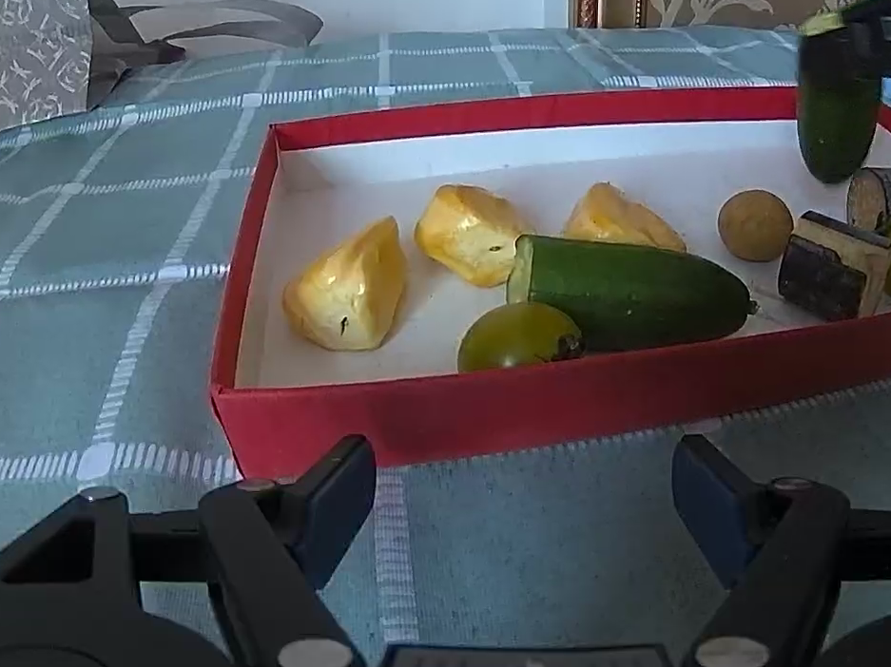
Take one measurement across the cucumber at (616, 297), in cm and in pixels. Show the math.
Actual size ≈ 7.8 cm
Opposite edges: (507, 288), (753, 310)
Apparent size = sqrt((753 - 507)^2 + (310 - 288)^2) = 247 px
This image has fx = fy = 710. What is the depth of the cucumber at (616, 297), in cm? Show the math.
Depth = focal length * actual size / apparent size = 710 * 7.8 / 247 = 22.4 cm
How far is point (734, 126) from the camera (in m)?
0.366
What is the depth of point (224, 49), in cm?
58.3
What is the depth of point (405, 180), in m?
0.335
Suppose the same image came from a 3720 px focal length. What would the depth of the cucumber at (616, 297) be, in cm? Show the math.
Depth = focal length * actual size / apparent size = 3720 * 7.8 / 247 = 117.5 cm
